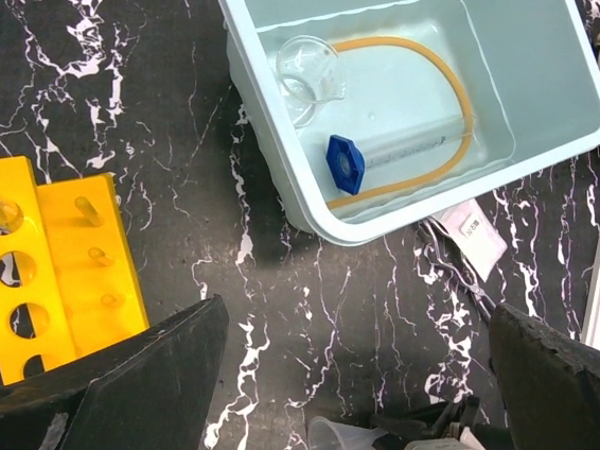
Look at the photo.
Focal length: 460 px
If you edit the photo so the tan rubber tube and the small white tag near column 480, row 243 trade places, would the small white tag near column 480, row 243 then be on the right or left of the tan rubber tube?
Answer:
left
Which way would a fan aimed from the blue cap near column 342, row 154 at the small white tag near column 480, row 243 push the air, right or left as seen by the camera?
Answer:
right
